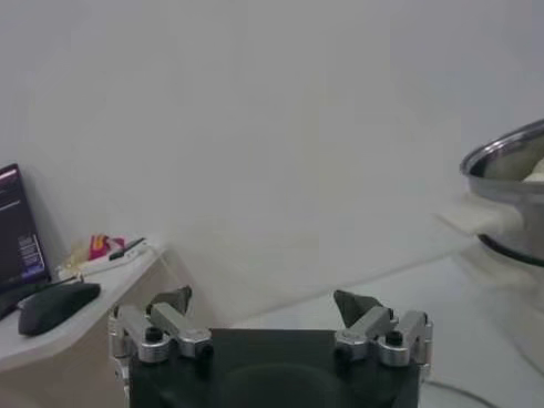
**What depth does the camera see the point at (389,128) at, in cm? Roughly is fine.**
65 cm

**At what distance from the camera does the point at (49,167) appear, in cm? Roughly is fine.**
70 cm

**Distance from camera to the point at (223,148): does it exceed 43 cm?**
Yes

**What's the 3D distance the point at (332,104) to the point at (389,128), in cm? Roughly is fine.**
11 cm

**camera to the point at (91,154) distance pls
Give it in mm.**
693 mm

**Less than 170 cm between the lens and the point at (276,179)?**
Yes

